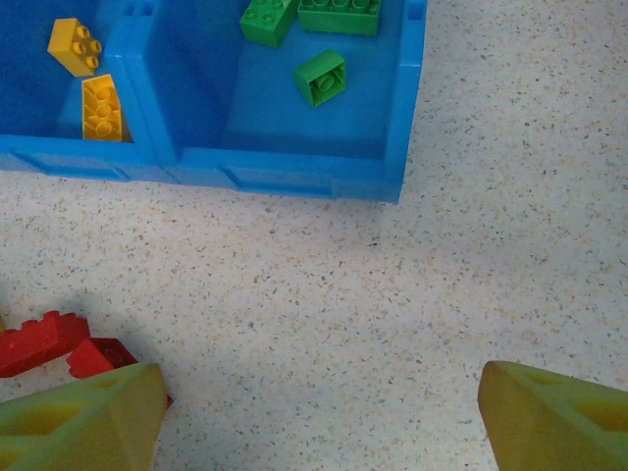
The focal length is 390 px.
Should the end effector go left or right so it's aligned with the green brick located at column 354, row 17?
right
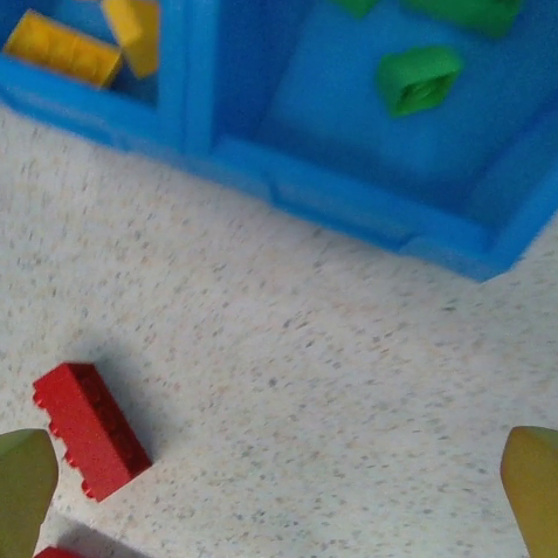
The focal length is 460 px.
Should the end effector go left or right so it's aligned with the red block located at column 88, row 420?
left
